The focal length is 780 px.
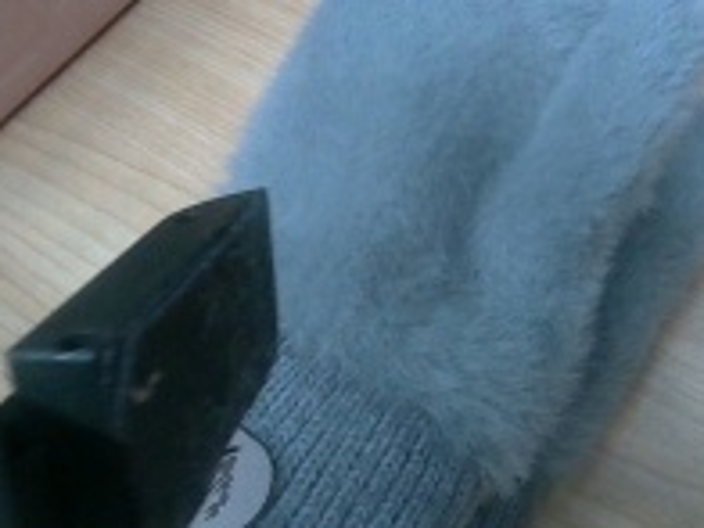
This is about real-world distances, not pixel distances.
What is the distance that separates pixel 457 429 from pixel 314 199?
0.06 metres

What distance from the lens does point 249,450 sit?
0.17m

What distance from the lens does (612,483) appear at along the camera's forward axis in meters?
0.18

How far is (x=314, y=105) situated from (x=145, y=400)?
0.425 feet

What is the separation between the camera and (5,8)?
0.865 feet

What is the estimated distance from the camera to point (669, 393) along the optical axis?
18.2cm

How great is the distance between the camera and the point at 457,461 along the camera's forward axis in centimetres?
16.2

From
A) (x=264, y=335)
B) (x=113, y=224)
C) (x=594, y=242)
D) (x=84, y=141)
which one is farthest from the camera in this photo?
(x=84, y=141)

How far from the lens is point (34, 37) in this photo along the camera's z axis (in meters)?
0.28

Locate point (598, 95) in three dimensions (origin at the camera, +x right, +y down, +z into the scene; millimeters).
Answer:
(54, -37, 164)

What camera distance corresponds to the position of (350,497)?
161mm

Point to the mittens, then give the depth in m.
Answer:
(501,217), 0.170 m

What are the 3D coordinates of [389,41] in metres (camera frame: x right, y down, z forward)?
(0.009, -0.054, 0.186)

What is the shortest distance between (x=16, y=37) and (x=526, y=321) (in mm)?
200

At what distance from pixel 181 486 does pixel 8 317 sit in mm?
184

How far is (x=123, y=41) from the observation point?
0.30 metres

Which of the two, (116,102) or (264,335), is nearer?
(264,335)

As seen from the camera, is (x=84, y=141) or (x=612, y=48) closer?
(x=612, y=48)
